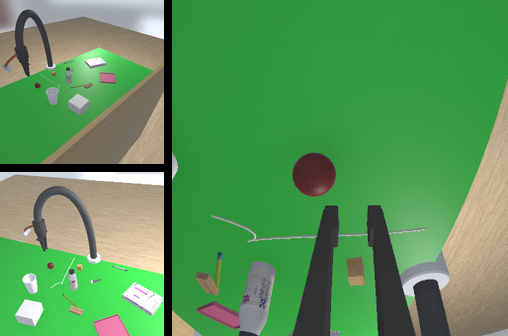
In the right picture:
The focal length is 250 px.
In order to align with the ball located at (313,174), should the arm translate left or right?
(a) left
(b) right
(a) left
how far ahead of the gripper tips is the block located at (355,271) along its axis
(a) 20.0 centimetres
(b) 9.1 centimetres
(b) 9.1 centimetres
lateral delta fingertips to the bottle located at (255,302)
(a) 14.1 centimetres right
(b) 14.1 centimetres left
(b) 14.1 centimetres left
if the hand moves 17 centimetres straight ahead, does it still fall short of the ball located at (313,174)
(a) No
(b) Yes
(a) No
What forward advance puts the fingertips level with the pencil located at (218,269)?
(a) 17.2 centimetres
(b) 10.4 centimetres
(b) 10.4 centimetres
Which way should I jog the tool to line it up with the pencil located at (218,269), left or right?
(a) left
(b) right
(a) left
